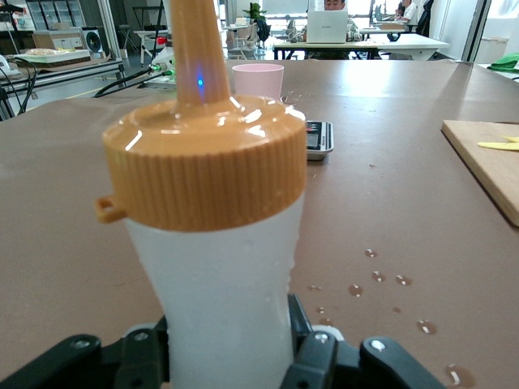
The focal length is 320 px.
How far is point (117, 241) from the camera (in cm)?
30.4
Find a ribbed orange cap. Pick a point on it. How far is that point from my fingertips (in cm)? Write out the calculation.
Where the fingertips would meet: pixel (240, 310), depth ≈ 16.4 cm
Ribbed orange cap: pixel (222, 168), depth ≈ 7.9 cm
Ahead = object depth - fingertip depth = 7.9 - 16.4 = -8.5 cm
Right of the fingertips ≈ 0.1 cm
Down from the fingertips ≈ -6.7 cm
Distance = √(ahead² + right² + down²) = √((-8.5)² + 0.1² + (-6.7)²) = 10.8 cm
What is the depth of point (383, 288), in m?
0.25
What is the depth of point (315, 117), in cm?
65.3
